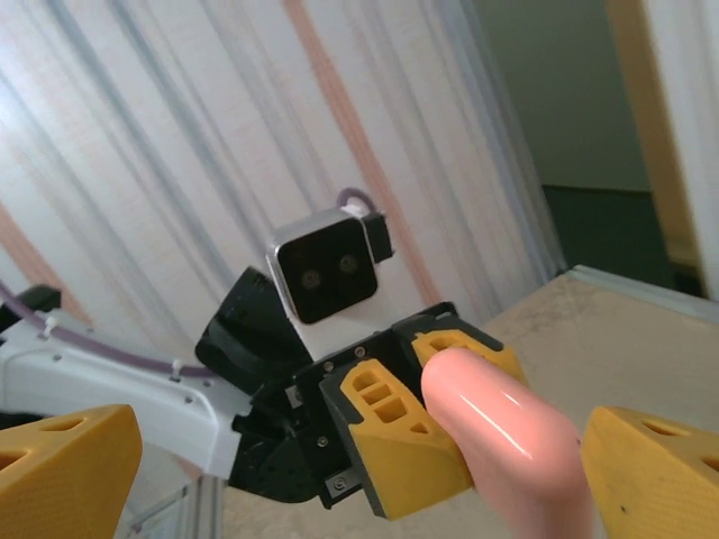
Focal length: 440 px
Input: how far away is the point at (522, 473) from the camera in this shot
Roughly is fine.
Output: 103 mm
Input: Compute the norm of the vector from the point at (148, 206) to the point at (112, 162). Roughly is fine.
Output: 78 mm
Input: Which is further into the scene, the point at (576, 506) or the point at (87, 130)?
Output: the point at (87, 130)
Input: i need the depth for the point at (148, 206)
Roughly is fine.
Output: 666 mm
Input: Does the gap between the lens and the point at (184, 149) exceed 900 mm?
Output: no
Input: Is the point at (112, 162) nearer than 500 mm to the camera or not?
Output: no
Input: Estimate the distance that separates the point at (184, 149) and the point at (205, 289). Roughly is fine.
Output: 221 mm
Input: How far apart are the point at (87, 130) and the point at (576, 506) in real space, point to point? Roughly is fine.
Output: 729 mm
